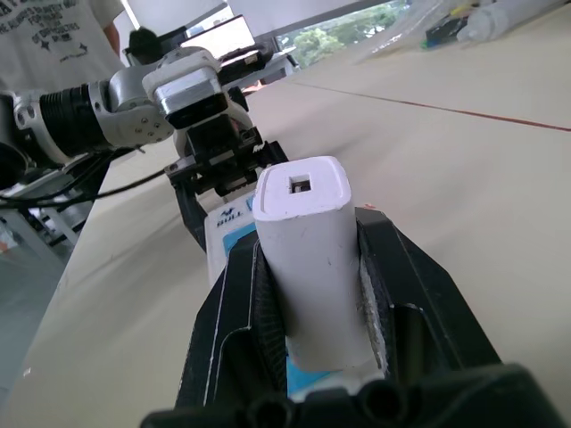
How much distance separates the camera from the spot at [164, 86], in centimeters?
20.3 centimeters
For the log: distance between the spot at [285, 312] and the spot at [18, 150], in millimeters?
309 millimeters
